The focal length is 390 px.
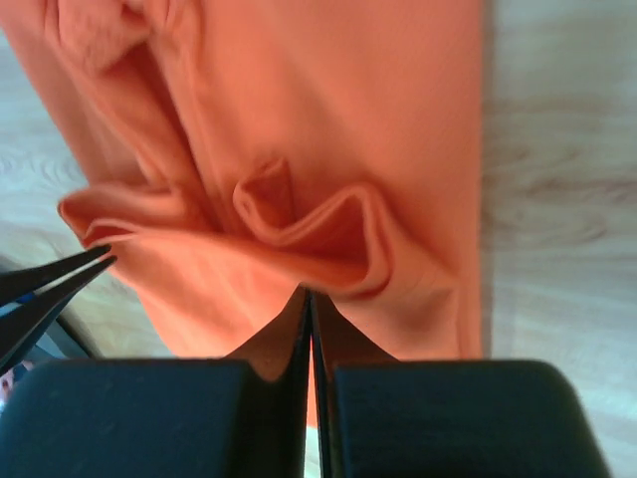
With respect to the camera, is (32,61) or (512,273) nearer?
(512,273)

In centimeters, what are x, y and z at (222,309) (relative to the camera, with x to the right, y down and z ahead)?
(-4.7, 3.7, 19.8)

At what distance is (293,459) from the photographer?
70mm

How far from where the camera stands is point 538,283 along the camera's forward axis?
4.73 inches

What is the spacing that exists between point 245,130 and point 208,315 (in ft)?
0.348

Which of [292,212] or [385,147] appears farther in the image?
[292,212]

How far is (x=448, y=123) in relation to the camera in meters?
0.107

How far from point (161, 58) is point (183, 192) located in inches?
2.06

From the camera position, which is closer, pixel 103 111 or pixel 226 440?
pixel 226 440

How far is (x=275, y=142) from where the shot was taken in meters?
0.142

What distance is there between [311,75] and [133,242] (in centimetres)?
13.9

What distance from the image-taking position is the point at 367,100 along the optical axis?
11.4 centimetres

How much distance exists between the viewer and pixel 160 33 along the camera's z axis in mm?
133

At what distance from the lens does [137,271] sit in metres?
0.217

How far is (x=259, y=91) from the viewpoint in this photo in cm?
13.3

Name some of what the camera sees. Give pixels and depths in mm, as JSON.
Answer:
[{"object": "orange garment", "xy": [378, 100], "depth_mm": 112}]

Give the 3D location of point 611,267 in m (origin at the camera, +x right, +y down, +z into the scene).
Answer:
(0.083, 0.008, 0.106)

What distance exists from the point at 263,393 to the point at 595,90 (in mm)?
97
